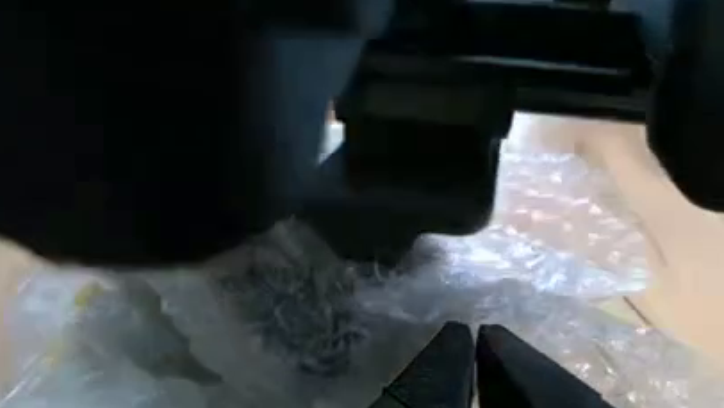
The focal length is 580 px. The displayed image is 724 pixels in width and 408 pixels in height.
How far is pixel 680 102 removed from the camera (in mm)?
77

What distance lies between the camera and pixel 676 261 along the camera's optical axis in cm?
26.4

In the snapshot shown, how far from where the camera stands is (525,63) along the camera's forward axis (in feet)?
0.343

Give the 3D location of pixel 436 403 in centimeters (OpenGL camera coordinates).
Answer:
(0.9, -2.5, -7.0)

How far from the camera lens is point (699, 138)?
0.256ft

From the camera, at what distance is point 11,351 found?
0.241 metres

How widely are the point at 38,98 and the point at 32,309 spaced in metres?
0.239

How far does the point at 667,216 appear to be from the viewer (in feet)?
0.942

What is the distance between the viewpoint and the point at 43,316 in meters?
0.247

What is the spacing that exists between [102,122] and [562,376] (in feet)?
0.210

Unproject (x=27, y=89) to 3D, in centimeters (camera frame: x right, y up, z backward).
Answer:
(-2.6, 0.9, -4.9)

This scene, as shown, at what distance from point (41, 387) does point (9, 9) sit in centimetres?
21.4

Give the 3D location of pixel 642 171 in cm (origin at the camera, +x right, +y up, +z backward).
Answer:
(15.9, 1.8, -31.5)

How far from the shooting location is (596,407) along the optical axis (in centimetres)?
6.7

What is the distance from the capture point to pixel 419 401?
0.071m
